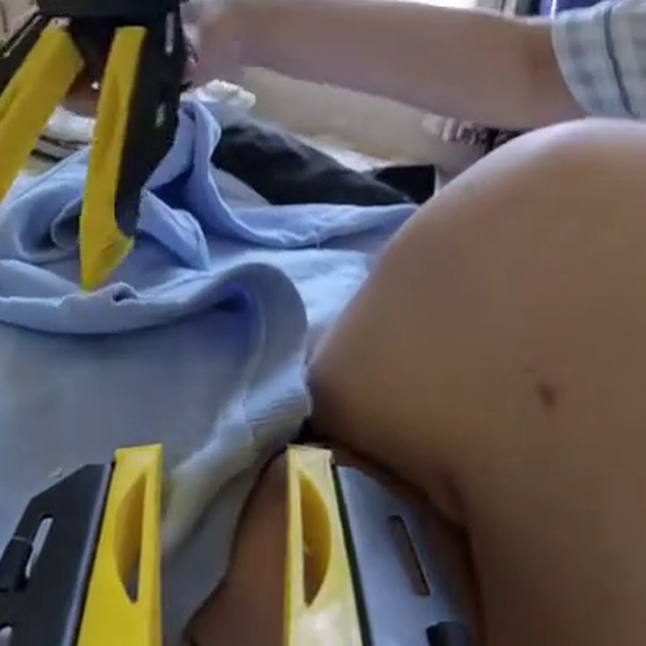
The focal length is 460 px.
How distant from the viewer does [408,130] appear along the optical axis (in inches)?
67.99

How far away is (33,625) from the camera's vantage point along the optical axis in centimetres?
5.3

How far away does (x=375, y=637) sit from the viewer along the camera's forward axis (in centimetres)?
6.4

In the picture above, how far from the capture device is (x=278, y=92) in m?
1.80

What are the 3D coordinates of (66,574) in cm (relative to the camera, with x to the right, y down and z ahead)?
(-4.6, 4.4, 6.5)

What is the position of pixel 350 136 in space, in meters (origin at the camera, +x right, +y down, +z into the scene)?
(0.127, -0.732, 1.786)

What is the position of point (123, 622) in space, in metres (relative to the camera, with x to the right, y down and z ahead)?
(-0.032, 0.048, 0.059)

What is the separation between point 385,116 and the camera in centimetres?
173.8

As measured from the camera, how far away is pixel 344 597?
72 millimetres

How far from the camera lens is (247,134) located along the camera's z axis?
0.60 metres

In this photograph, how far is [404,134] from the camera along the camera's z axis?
68.36 inches

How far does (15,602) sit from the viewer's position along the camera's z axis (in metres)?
0.06

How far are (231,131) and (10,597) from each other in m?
0.62
